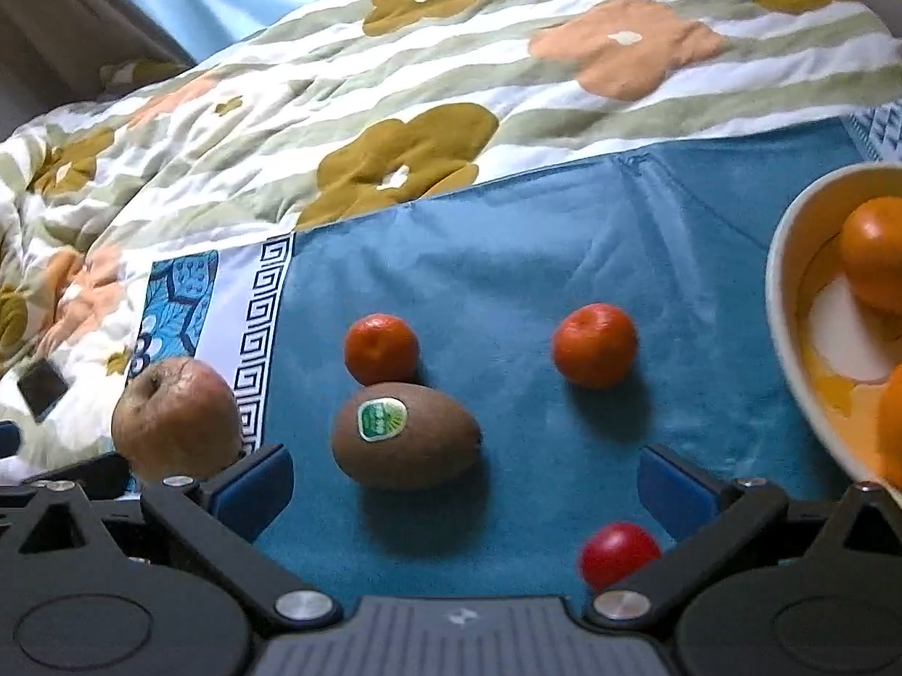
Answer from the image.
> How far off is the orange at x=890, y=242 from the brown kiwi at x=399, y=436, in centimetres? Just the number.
23.5
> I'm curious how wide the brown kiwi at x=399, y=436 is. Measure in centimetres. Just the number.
6.4
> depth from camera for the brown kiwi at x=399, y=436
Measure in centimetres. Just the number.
21.7
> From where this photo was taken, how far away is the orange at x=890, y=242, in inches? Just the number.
7.2
